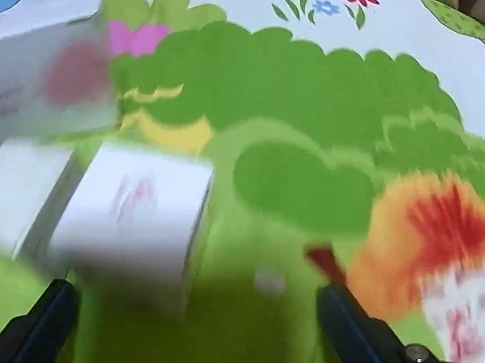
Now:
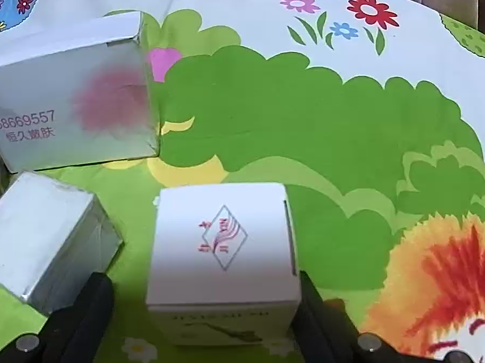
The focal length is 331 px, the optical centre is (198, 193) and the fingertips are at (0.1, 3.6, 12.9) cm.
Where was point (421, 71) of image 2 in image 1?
[400, 45]
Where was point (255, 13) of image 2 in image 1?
out of view
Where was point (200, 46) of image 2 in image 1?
[189, 22]
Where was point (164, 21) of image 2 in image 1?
[154, 0]
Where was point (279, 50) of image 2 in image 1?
[264, 25]
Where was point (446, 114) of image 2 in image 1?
[425, 83]
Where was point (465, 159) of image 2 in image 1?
[443, 123]
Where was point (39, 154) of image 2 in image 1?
[15, 128]
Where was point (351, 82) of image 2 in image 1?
[332, 54]
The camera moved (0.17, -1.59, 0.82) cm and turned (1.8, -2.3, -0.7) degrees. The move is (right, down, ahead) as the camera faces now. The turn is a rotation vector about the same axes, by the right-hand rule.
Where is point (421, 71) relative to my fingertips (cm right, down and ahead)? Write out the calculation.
Match in image 1: (400, 45)
Lens distortion: too large to triangulate
Estimated depth: about 18.4 cm
Right of the camera: about 15.9 cm
Down from the camera: about -8.7 cm
From the fingertips = (right, down, depth) - fingertips = (15.9, -8.7, 18.4) - (0.1, 3.6, 12.9) = (15.8, -12.3, 5.5) cm
Between the fingers? no
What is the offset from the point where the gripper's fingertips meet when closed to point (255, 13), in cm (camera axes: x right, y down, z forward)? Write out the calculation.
Match in image 1: out of view, so can't triangulate
Estimated depth: about 22.3 cm
Right of the camera: about 4.3 cm
Down from the camera: about -13.7 cm
From the fingertips = (right, down, depth) - fingertips = (4.3, -13.7, 22.3) - (0.1, 3.6, 12.9) = (4.2, -17.3, 9.4) cm
Between the fingers? no
